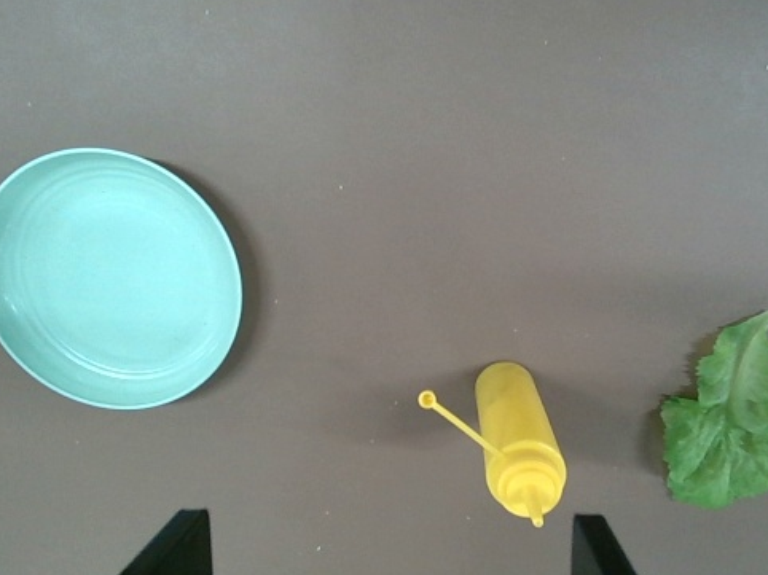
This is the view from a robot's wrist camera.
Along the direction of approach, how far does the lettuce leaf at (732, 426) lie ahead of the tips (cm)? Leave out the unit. 32.2
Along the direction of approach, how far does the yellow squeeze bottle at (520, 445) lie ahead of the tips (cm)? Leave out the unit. 19.4
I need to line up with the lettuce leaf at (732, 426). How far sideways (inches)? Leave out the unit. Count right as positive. 9.9
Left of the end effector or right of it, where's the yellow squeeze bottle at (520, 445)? right
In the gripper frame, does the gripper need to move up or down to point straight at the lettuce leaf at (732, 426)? down
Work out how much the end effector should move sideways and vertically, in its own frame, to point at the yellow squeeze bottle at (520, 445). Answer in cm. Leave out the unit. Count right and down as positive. (6.1, 4.6)
